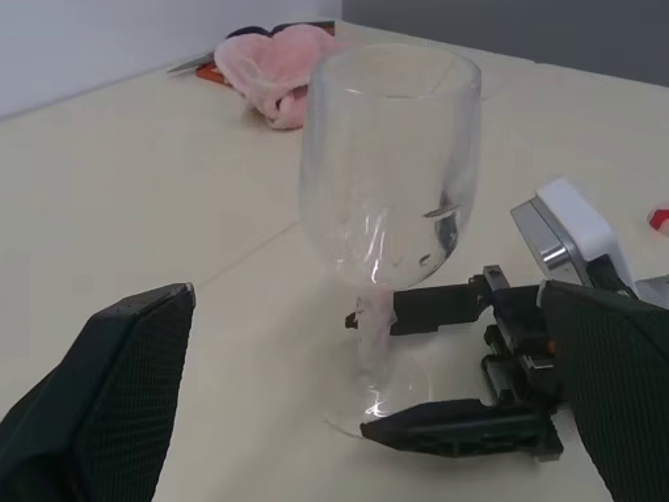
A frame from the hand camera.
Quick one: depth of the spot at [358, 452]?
About 9.8 in from the camera.

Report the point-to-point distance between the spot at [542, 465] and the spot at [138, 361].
That's roughly 8.8 in.

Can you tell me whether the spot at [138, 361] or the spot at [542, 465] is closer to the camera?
The spot at [138, 361] is closer to the camera.

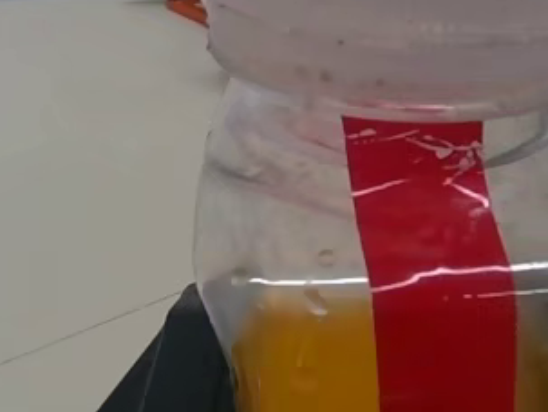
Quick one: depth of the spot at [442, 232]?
About 2.4 in from the camera.

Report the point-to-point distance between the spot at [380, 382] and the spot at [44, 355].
That's roughly 8.4 in.

